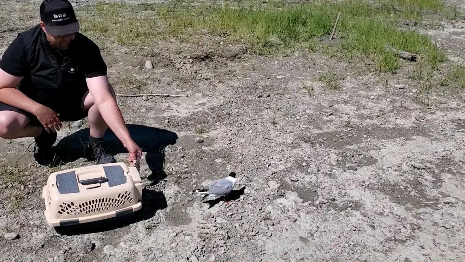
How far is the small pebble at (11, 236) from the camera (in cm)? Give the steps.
Endpoints: (3, 237), (19, 235)
Real span ≈ 9.1 cm
Apparent span = √((19 - 3)² + (237 - 235)²) = 16 px
Focal length ≈ 410 px
Depth = focal length × real span / apparent span = 410 × 9.1 / 16 = 233.2 cm
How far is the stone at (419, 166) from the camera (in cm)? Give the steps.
Endpoints: (411, 164), (425, 168)
Real span ≈ 11.9 cm
Apparent span = √((425 - 411)² + (168 - 164)²) = 15 px
Depth = focal length × real span / apparent span = 410 × 11.9 / 15 = 325.3 cm
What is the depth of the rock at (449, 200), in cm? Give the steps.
Endpoints: (441, 201), (457, 201)
Real span ≈ 11.6 cm
Apparent span = 457 - 441 = 16 px
Depth = focal length × real span / apparent span = 410 × 11.6 / 16 = 297.2 cm
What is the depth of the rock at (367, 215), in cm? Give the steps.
Endpoints: (360, 212), (374, 217)
Real span ≈ 9.6 cm
Apparent span = √((374 - 360)² + (217 - 212)²) = 15 px
Depth = focal length × real span / apparent span = 410 × 9.6 / 15 = 262.4 cm
